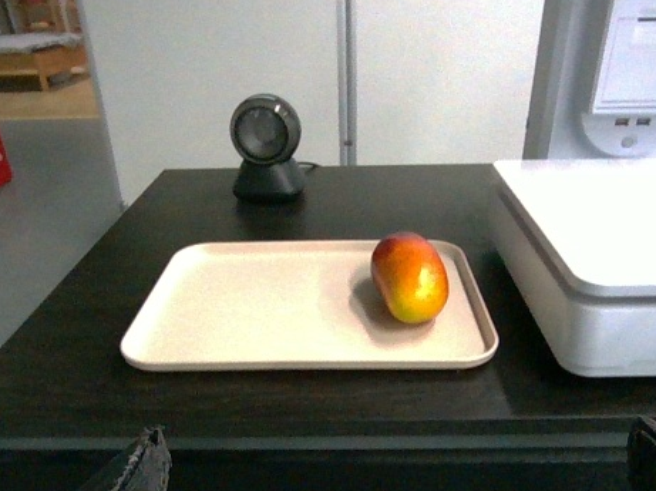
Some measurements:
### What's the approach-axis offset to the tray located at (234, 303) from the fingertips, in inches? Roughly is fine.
I'd say 15in.

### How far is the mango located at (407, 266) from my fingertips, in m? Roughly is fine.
0.38m, roughly.

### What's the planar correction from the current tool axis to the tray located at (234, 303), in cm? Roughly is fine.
The in-plane displacement from the gripper axis to the tray located at (234, 303) amounts to 11cm left and 20cm down.

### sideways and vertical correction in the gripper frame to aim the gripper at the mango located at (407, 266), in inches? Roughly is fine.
Aligning the claw with the mango located at (407, 266) in the tool frame takes 2in right and 6in down.

